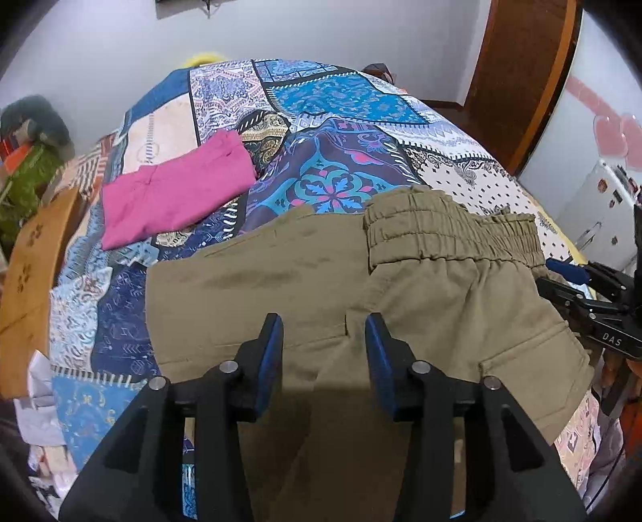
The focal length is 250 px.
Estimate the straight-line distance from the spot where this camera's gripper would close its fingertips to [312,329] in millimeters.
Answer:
13

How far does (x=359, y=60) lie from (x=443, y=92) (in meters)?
0.958

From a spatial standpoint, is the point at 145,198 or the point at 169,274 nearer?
the point at 169,274

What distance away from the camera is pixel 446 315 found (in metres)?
0.109

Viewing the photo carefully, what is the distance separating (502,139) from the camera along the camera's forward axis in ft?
4.691

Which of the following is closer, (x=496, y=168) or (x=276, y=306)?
(x=276, y=306)

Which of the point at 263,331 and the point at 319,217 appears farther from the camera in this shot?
the point at 319,217

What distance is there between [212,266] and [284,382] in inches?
3.09

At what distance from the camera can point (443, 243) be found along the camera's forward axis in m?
0.126

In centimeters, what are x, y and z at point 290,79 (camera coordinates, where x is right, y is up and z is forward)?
(-7.6, 42.6, 46.8)

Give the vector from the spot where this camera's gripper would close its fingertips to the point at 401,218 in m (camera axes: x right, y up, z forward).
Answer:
(0.047, 0.058, 0.007)

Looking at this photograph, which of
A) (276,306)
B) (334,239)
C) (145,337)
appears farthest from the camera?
(145,337)

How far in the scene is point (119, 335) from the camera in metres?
0.173

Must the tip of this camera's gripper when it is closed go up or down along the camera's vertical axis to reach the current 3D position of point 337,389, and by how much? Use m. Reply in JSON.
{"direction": "down", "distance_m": 0.025}

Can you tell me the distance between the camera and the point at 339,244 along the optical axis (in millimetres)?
148

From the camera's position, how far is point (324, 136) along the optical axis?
0.794 feet

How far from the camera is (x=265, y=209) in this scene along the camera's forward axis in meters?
0.190

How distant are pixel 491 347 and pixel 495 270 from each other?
0.163ft

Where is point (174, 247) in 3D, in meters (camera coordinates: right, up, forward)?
(-0.191, 0.014, 0.276)

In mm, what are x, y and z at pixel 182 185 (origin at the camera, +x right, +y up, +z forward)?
(-205, 107, 309)

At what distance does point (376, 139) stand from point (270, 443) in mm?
296

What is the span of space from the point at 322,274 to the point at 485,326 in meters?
0.094

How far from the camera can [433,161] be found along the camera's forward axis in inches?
10.63

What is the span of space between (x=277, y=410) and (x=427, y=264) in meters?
0.104

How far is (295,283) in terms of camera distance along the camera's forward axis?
0.428ft

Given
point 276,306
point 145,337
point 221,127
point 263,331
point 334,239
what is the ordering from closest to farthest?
point 263,331 → point 276,306 → point 334,239 → point 145,337 → point 221,127

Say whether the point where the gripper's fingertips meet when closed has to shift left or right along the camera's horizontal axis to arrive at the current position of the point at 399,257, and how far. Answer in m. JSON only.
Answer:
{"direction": "right", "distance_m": 0.042}
